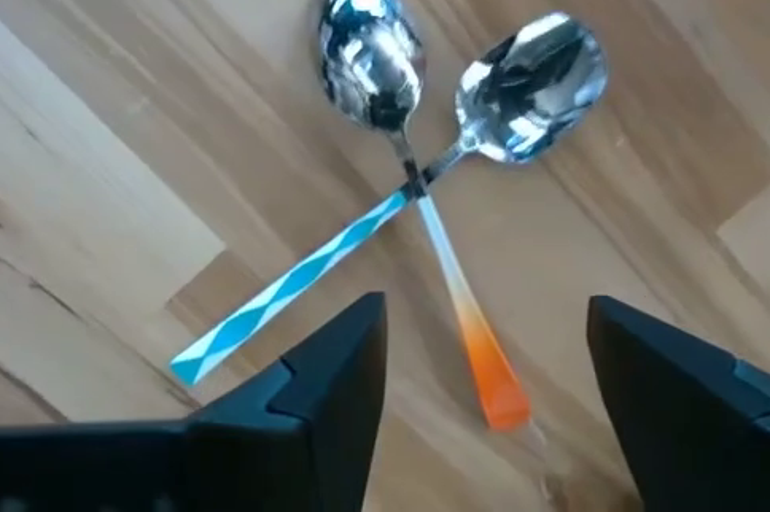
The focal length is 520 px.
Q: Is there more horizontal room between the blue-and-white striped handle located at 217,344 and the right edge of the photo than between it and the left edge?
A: yes
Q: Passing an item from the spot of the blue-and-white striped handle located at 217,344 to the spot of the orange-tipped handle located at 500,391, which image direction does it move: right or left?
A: right
